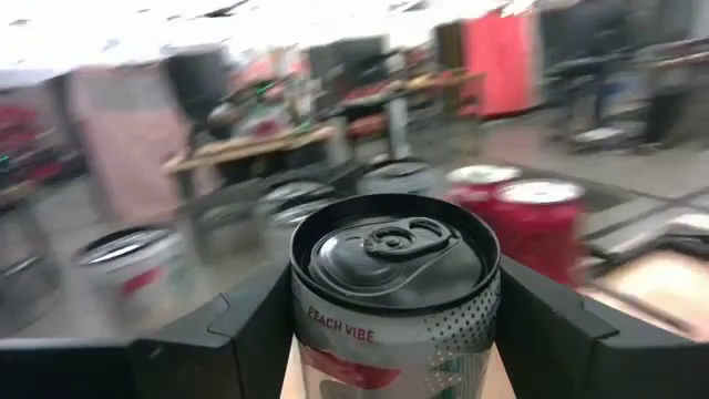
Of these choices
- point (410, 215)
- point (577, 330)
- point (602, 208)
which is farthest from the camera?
point (602, 208)

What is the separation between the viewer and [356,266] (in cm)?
9.0

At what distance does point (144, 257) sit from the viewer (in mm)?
220

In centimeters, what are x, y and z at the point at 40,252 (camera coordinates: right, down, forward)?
(-246.2, 38.3, 275.6)

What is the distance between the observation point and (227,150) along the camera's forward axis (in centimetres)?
258.0

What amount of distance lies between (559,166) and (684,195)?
1.102 m

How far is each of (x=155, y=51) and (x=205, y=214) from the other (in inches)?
74.89

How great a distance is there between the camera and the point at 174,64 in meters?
3.280

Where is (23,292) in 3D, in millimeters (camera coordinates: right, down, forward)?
(-2408, 644, 2564)

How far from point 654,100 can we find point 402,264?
4.543 m

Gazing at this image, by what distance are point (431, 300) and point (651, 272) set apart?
71.9 cm

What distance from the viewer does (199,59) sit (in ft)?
10.877

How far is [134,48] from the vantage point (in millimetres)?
3533

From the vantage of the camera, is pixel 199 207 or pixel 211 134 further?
pixel 211 134

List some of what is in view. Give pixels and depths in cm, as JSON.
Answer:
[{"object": "slim can", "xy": [394, 299], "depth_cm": 8.1}]

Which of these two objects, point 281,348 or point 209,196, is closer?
point 281,348

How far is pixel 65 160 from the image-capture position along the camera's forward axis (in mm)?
3823

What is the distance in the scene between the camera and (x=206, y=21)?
3.572 m
